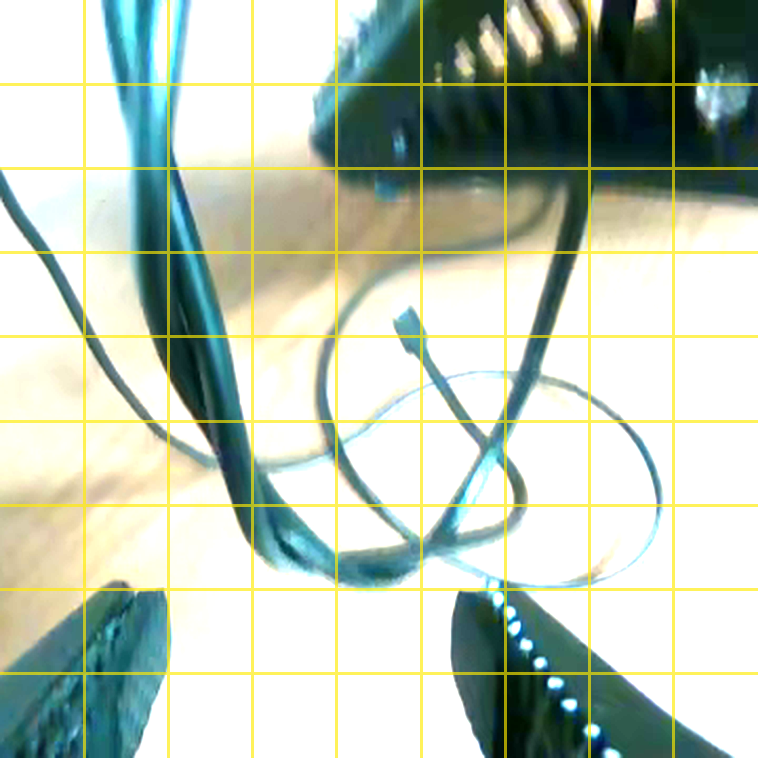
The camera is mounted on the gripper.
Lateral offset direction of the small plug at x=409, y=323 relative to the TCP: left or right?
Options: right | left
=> right
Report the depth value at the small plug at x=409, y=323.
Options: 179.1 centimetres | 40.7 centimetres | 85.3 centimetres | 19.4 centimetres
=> 40.7 centimetres
